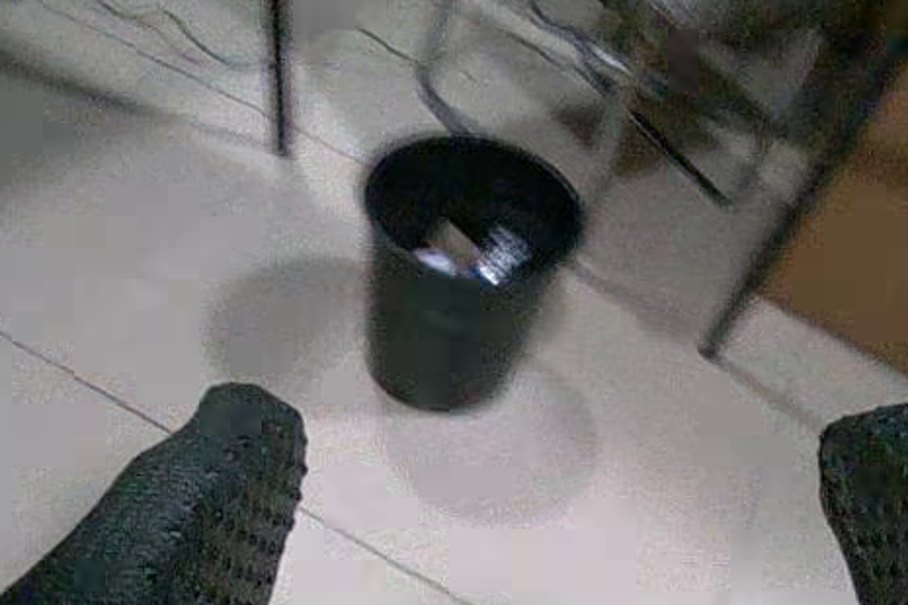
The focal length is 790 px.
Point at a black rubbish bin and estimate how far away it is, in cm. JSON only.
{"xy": [448, 334], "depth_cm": 82.6}
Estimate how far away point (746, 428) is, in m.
1.020
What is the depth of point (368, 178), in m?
0.826
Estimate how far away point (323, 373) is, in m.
0.947
